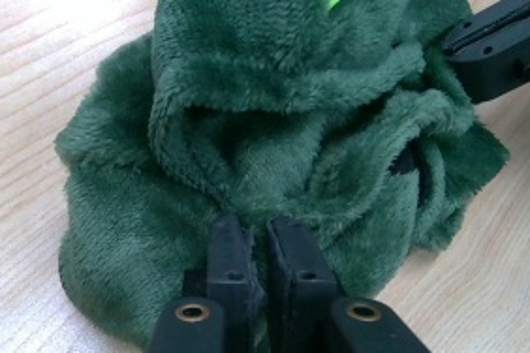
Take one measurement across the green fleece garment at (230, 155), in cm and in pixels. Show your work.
True size ≈ 13.5 cm
Endpoints: (65, 191), (470, 104)
Size in the image = √((470 − 65)² + (191 − 104)²) = 414 px
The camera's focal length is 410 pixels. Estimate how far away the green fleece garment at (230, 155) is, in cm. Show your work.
Depth = focal length × true size / size in the image = 410 × 13.5 / 414 = 13.4 cm
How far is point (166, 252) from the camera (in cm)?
9.9
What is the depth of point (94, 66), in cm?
17.6
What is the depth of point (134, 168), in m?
0.117
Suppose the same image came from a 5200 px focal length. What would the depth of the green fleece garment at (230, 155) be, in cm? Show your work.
Depth = focal length × true size / size in the image = 5200 × 13.5 / 414 = 169.6 cm
